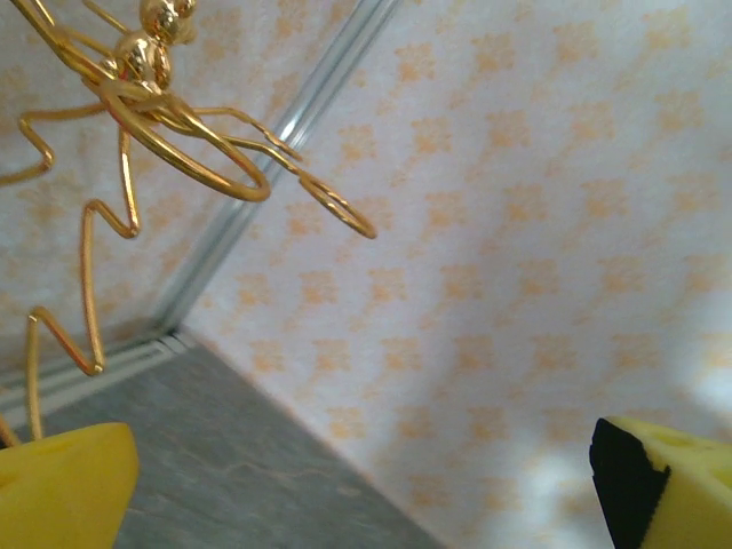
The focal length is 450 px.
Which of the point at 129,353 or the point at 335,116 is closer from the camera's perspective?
the point at 129,353

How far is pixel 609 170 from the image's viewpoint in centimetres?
53.1

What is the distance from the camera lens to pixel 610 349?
1.790ft

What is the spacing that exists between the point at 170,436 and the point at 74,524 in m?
0.415

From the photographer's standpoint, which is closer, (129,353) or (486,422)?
(129,353)

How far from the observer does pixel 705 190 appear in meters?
0.512

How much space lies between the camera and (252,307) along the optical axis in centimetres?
63.5

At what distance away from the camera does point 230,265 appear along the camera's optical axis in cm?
63.8

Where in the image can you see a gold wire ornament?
(172, 126)

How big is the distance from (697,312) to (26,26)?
67.5 centimetres

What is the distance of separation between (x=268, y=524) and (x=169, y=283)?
13.37 inches

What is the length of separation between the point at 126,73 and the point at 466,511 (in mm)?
615

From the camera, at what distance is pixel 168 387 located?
1.666 ft

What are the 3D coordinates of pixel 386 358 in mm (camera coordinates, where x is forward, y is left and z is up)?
(601, -34, -111)

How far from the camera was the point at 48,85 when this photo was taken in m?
0.297

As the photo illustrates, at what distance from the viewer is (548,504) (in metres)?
0.571

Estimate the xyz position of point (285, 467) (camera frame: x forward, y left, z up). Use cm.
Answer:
(51.8, 8.7, -22.1)

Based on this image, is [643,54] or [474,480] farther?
[474,480]
